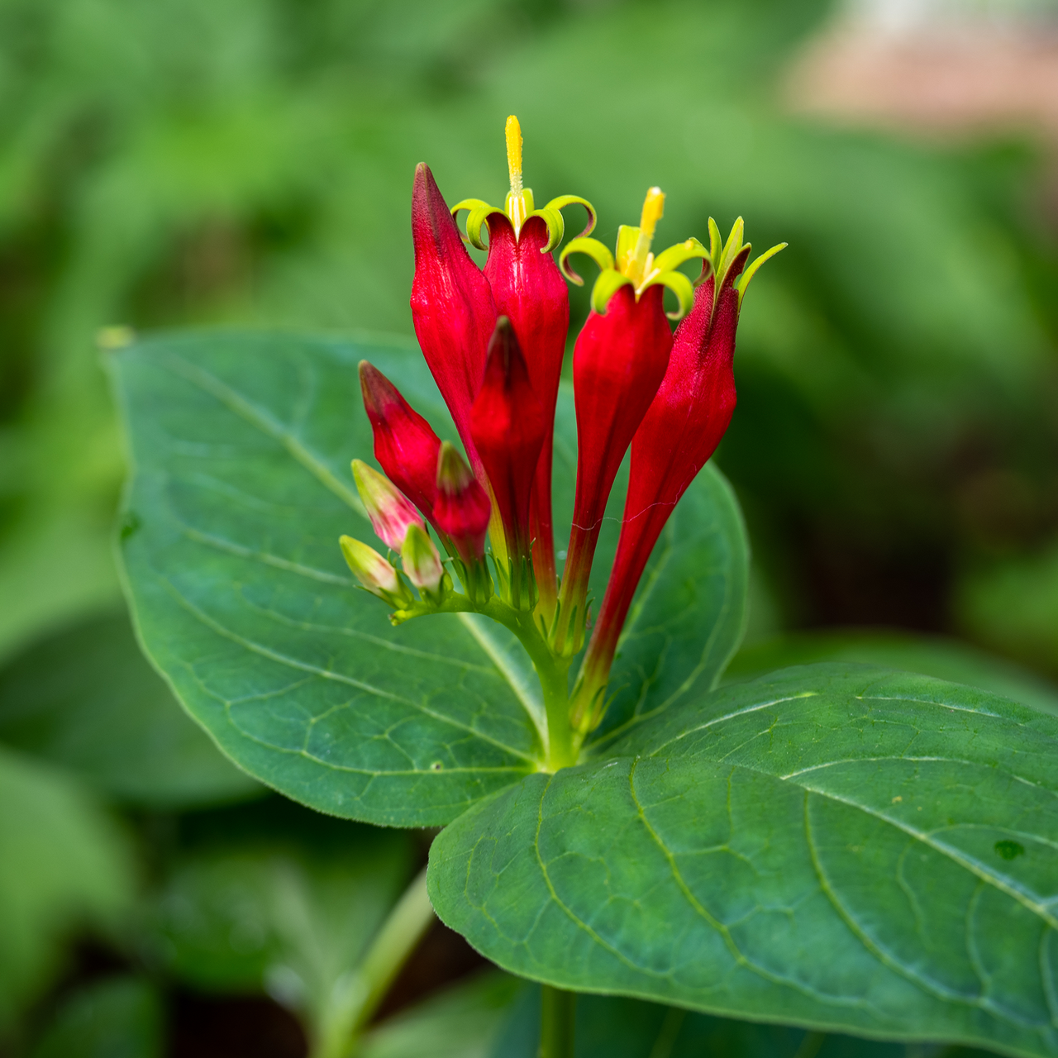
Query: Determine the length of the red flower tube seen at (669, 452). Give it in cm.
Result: 4.4 centimetres
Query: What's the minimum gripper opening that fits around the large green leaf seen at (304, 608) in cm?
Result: 5.4 centimetres
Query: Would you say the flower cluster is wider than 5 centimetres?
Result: nope
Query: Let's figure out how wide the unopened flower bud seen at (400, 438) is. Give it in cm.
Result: 0.5 centimetres
